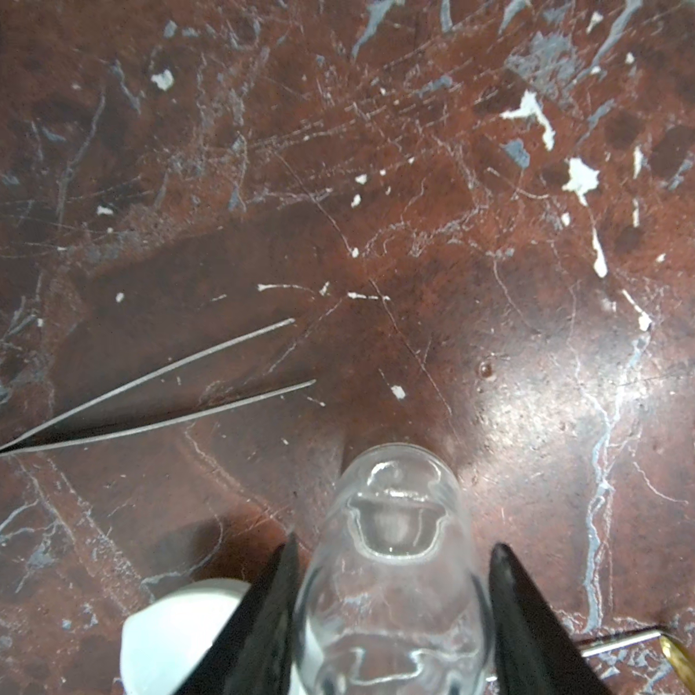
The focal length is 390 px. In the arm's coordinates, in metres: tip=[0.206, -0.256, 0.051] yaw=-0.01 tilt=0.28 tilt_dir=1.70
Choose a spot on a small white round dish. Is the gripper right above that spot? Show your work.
Small white round dish: pixel (178, 632)
Spot straight below the gripper: (391, 571)
Error right in the picture ≈ -0.075 m
Error up in the picture ≈ -0.047 m
Picture right, in the arm's axes = (cos(yaw), sin(yaw)) = (cos(-0.01), sin(-0.01)) = (1.000, -0.010)
Picture up, in the arm's axes = (-sin(yaw), cos(yaw)) = (0.010, 1.000)
Move = error right * picture right + error up * picture up = -0.075 * (1.000, -0.010) + (-0.047) * (0.010, 1.000) = (-0.075, -0.046) m
New position = tip + move = (0.206, -0.256) + (-0.075, -0.046) = (0.131, -0.302) m
Distance to move = sqrt((-0.075)^2 + (-0.046)^2) = 0.088 m
Lined up (within 0.02 m)? 0.088 >= 0.02, so no
